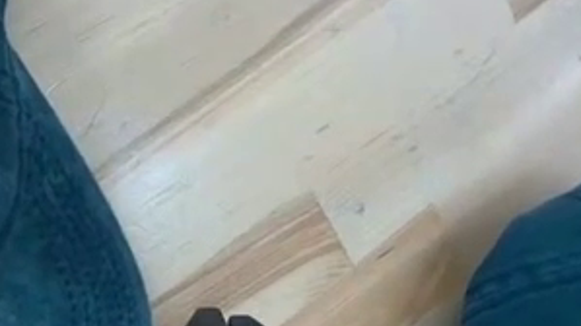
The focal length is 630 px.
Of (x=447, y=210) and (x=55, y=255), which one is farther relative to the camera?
(x=447, y=210)

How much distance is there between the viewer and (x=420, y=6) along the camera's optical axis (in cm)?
30.3

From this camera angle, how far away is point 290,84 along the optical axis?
0.276 m

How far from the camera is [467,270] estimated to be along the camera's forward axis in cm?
32.3

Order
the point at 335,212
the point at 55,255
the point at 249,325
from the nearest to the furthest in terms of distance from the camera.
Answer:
the point at 249,325 → the point at 55,255 → the point at 335,212

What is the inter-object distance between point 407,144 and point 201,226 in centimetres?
10.5

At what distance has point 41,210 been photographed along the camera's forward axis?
20.3 cm

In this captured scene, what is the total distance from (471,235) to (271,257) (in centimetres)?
10.8

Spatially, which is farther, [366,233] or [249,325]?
[366,233]

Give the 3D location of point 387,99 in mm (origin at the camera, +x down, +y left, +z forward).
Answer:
(-27, -42, 298)

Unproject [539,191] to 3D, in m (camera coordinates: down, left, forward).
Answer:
(0.015, -0.122, 0.342)

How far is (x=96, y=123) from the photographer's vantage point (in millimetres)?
236

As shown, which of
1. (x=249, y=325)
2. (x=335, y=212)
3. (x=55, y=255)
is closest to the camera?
(x=249, y=325)

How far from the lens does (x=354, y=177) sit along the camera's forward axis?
0.291 m

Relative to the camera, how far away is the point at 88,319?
0.677ft

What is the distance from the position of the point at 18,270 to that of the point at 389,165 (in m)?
0.174

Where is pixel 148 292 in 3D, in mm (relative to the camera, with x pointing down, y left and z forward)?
(52, 58, 247)

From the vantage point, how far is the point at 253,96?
26.8cm

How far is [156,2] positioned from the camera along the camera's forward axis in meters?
0.249

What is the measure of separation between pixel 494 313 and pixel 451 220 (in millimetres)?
48

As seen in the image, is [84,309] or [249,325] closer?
[249,325]

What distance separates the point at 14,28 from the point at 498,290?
0.231 m

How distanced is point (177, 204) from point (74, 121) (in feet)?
0.174
